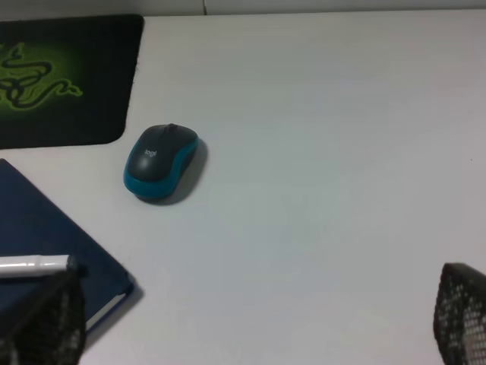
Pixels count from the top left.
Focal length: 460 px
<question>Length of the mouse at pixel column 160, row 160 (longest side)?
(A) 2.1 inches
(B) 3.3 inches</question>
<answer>(B)</answer>
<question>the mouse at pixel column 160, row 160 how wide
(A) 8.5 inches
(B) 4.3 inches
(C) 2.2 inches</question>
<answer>(C)</answer>
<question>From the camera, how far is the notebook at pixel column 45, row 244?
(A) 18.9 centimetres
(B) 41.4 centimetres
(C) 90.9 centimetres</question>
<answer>(B)</answer>
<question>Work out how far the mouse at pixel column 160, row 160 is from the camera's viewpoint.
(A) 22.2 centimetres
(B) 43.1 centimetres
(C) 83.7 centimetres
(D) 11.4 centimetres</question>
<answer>(B)</answer>
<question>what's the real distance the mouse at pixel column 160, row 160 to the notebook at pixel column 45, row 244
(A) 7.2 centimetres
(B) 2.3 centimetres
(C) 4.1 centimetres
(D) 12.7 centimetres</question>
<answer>(D)</answer>
